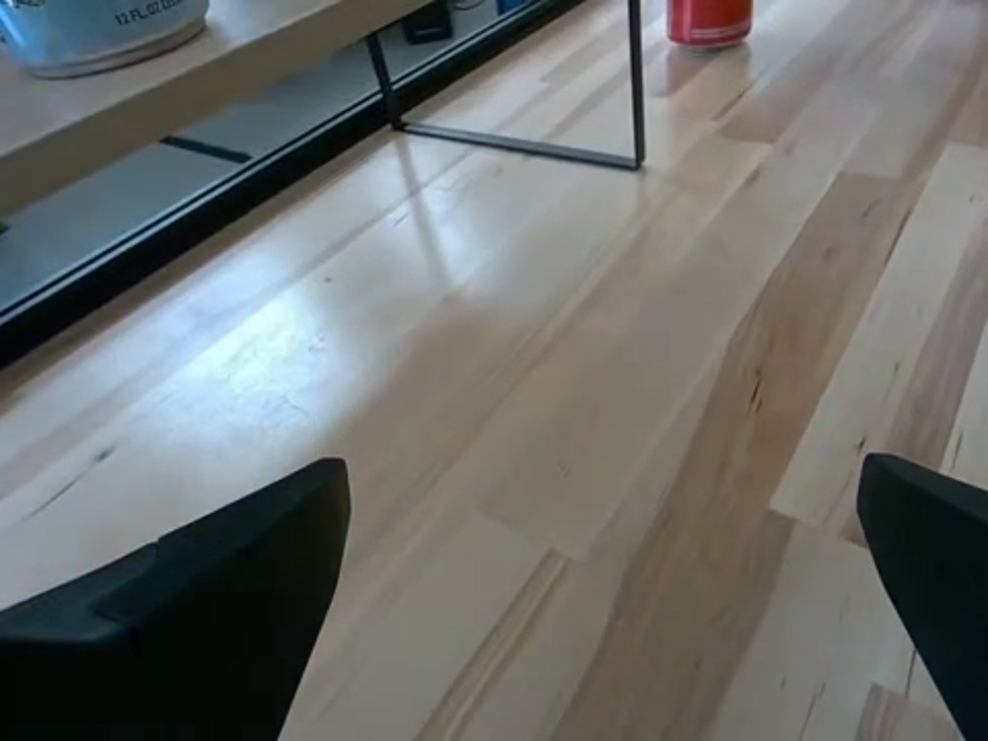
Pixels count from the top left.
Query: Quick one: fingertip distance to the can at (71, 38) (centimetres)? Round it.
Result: 18 centimetres.
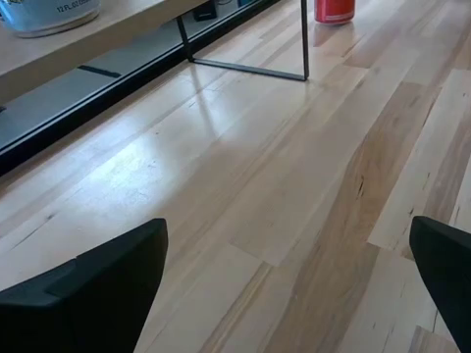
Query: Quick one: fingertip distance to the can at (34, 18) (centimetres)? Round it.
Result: 18 centimetres.
